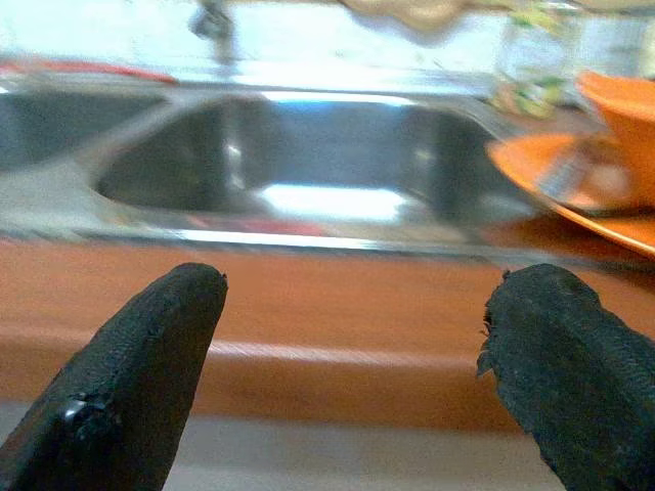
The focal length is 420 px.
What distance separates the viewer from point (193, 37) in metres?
0.608

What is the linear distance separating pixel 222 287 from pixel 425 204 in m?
0.488

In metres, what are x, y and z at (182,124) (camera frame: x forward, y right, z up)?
(0.463, -0.161, 0.132)

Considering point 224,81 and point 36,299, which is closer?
point 36,299

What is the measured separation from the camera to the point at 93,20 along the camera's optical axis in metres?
0.608

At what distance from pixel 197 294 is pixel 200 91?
537 millimetres

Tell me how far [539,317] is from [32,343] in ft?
0.514

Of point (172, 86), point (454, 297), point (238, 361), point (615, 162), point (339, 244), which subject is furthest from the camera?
point (172, 86)

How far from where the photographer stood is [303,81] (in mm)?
595

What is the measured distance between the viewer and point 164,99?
0.529 metres

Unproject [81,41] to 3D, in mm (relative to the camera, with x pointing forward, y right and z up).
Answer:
(621, -369, 303)

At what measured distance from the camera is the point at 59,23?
0.612 m

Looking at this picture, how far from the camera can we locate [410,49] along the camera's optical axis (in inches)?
23.53

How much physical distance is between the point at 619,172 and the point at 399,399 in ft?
0.706

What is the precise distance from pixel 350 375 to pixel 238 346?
0.039 meters

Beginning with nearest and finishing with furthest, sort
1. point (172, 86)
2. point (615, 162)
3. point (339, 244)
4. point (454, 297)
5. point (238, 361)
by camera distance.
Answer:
point (238, 361)
point (454, 297)
point (339, 244)
point (615, 162)
point (172, 86)

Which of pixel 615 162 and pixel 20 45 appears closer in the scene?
pixel 615 162

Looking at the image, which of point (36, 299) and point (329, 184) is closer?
point (36, 299)

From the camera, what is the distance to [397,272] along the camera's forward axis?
0.594ft

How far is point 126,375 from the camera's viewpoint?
0.061 m

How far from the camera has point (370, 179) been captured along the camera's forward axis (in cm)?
58.6

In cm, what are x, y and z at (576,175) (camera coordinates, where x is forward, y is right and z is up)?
(23.9, 14.6, 3.9)

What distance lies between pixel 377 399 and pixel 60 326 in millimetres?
113
